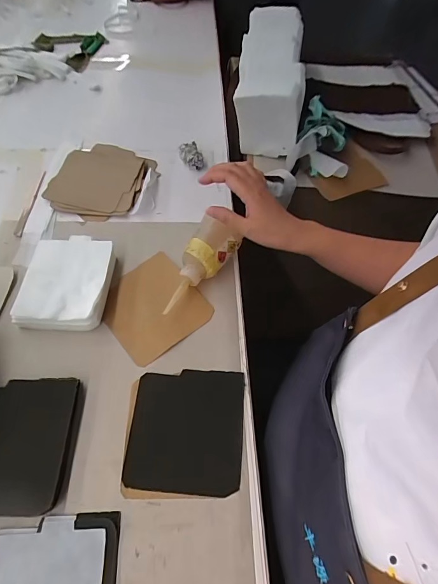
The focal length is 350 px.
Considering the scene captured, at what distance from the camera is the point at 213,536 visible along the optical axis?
36.2 cm

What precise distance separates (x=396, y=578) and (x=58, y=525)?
1.020 feet

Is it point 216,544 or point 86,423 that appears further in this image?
point 86,423

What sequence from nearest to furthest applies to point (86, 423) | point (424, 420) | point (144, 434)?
point (424, 420) → point (86, 423) → point (144, 434)

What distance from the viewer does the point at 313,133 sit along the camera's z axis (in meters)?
0.649

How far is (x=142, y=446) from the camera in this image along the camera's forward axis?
1.531ft

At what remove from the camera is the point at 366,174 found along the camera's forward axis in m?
0.687

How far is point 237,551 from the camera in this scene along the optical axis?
1.170ft

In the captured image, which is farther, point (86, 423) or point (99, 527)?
point (86, 423)

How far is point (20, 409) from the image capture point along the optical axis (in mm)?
407

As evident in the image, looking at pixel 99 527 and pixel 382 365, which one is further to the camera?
pixel 99 527

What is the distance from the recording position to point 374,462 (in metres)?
0.256

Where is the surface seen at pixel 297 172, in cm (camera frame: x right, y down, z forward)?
(15.1, -22.9, 68.2)

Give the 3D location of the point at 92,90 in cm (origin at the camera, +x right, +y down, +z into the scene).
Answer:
(-27.4, -43.7, 76.0)

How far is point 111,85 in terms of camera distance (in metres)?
0.763

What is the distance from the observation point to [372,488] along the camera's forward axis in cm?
24.9

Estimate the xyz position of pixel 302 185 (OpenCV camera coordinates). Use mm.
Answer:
(159, -203, 676)

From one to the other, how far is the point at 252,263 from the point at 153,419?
0.582m

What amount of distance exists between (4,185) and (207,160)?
0.349m

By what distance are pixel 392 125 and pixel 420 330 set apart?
0.687m

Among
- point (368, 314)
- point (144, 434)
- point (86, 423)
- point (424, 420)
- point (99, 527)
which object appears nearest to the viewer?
point (424, 420)

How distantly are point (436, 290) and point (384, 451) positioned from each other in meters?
0.126

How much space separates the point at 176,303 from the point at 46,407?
0.649ft
